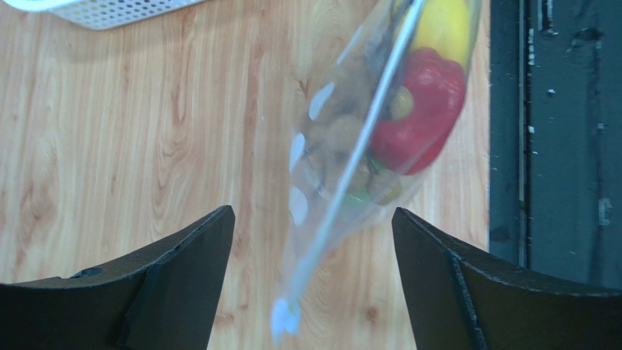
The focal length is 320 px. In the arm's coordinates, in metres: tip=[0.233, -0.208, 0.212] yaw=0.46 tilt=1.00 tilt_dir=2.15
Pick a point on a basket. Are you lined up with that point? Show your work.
Basket: pixel (100, 15)
Going straight down, the gripper lands at: (349, 217)
Gap right in the picture ≈ -0.292 m
Gap up in the picture ≈ 0.236 m
Picture right, in the arm's axes = (cos(yaw), sin(yaw)) = (cos(0.46), sin(0.46)) = (0.896, 0.444)
Picture up, in the arm's axes = (-sin(yaw), cos(yaw)) = (-0.444, 0.896)
Move = gap right · picture right + gap up · picture up = -0.292 · (0.896, 0.444) + 0.236 · (-0.444, 0.896) = (-0.366, 0.082) m
Goal = tip + move = (0.233, -0.208) + (-0.366, 0.082) = (-0.133, -0.126) m
Distance to move = √((-0.366)² + 0.082²) = 0.375 m
Lined up (within 0.02 m)? 0.375 ≥ 0.02, so no
